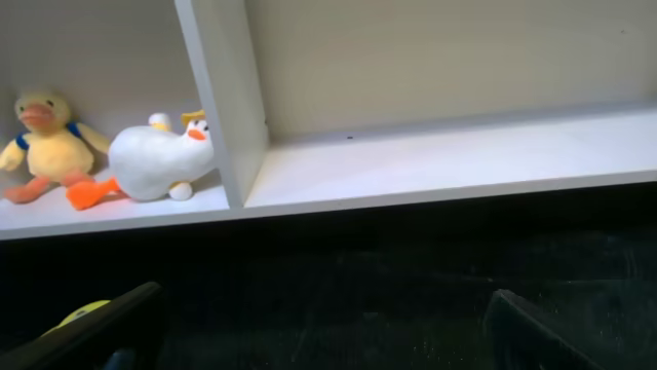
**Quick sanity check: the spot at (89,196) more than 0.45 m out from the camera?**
no

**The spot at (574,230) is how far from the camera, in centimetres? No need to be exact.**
around 37 cm

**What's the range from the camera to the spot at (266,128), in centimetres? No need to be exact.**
around 46 cm

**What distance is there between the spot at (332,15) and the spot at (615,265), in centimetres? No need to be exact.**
around 40 cm

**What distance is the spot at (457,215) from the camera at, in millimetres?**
around 422 mm

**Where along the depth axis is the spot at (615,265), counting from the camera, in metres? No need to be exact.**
around 0.32 m

